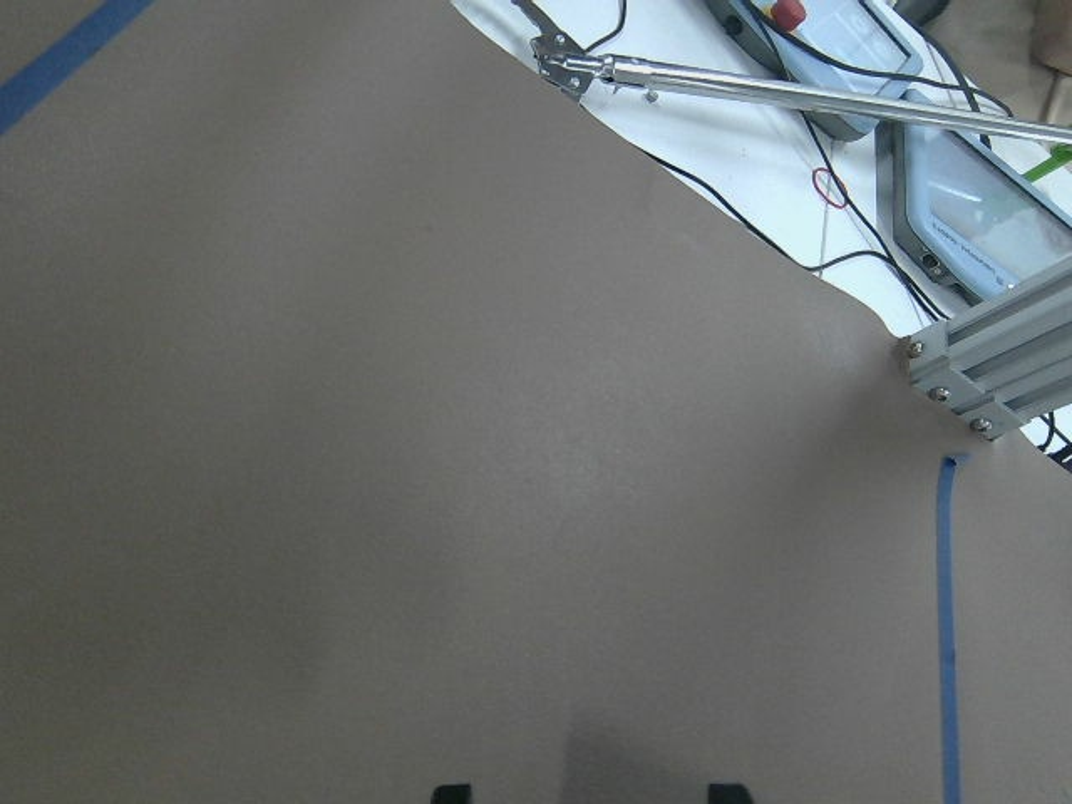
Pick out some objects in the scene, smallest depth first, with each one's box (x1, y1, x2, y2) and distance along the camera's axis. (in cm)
- blue tape strip: [0, 0, 154, 136], 23.0 cm
- silver metal rod: [556, 55, 1072, 144], 52.7 cm

